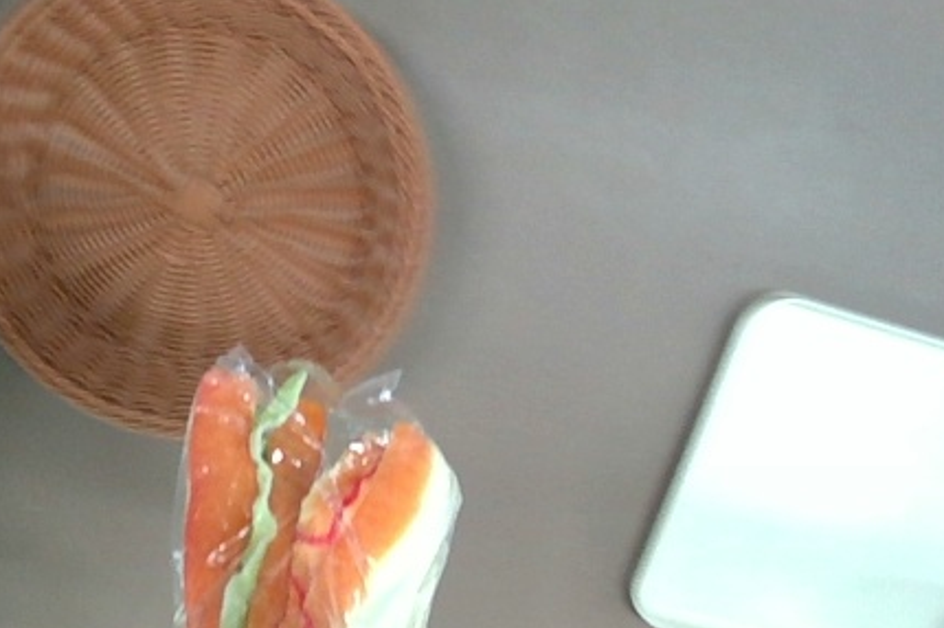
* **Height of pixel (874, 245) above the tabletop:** 0 inches.
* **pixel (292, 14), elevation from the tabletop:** 2 inches.
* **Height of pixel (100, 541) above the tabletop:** 0 inches.
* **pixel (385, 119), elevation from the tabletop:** 2 inches.
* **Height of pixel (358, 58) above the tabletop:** 2 inches.
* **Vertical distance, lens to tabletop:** 23 inches.
